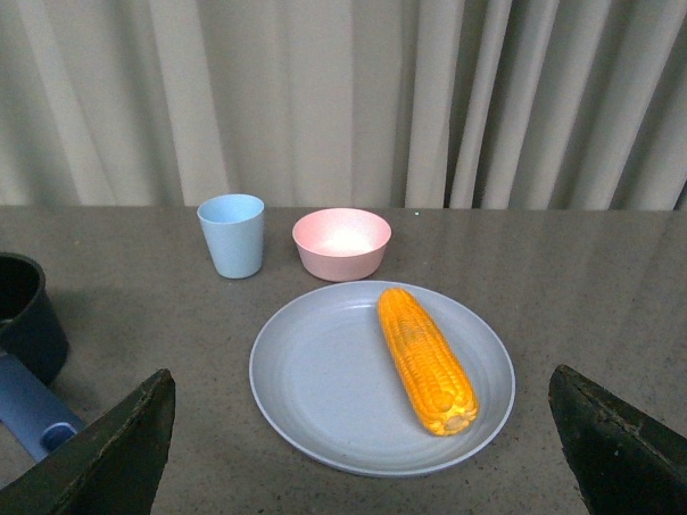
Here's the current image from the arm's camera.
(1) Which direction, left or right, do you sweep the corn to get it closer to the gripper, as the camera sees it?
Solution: left
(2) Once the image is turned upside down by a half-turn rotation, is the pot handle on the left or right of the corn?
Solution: right
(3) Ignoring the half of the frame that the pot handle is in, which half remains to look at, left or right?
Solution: right
